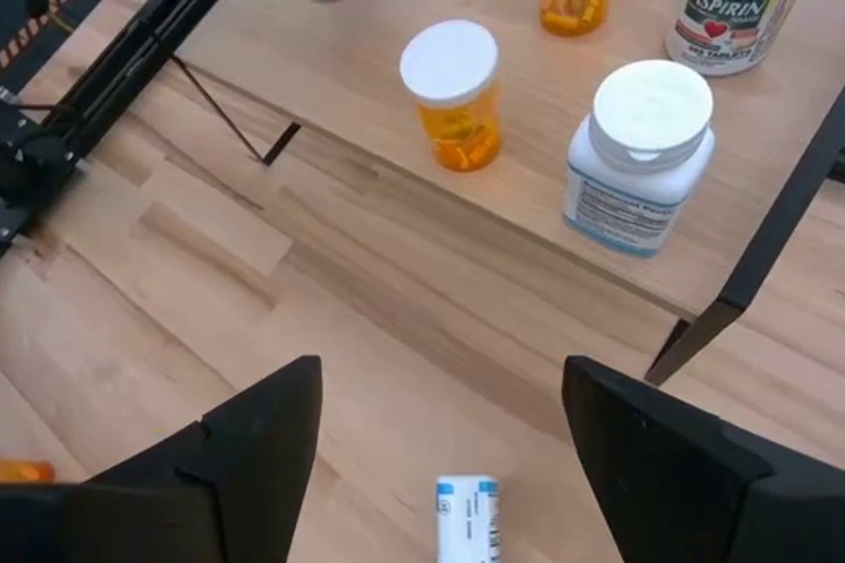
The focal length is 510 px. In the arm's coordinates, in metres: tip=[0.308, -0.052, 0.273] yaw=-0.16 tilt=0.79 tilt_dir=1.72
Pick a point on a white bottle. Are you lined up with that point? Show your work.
White bottle: pixel (721, 32)
Spot straight below the gripper: (531, 457)
Error right in the picture: about 0.115 m
Error up in the picture: about 0.181 m
Picture right, in the arm's axes = (cos(yaw), sin(yaw)) = (cos(-0.16), sin(-0.16)) = (0.987, -0.159)
Picture up, in the arm's axes = (-sin(yaw), cos(yaw)) = (0.159, 0.987)
Move = error right * picture right + error up * picture up = 0.115 * (0.987, -0.159) + 0.181 * (0.159, 0.987) = (0.142, 0.160) m
Target = tip + move = (0.308, -0.052) + (0.142, 0.160) = (0.450, 0.108) m
Distance to move = sqrt(0.142^2 + 0.160^2) = 0.214 m
Lined up (within 0.02 m)? 0.214 >= 0.02, so no
